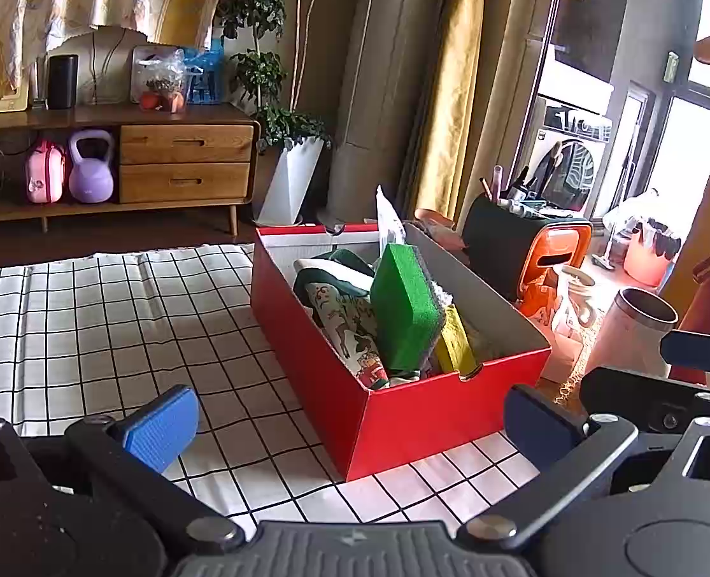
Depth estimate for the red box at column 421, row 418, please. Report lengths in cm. The red box at column 421, row 418 sits about 36.8 centimeters away.
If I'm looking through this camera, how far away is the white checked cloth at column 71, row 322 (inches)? It's about 18.6 inches away.
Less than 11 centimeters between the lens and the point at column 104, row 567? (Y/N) Y.
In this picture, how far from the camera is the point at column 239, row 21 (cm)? Looks like 150.2 centimeters.
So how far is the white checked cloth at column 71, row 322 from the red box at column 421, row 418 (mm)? Roughly 394 millimeters in a straight line.
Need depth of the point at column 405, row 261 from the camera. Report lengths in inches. Close to 16.3 inches.
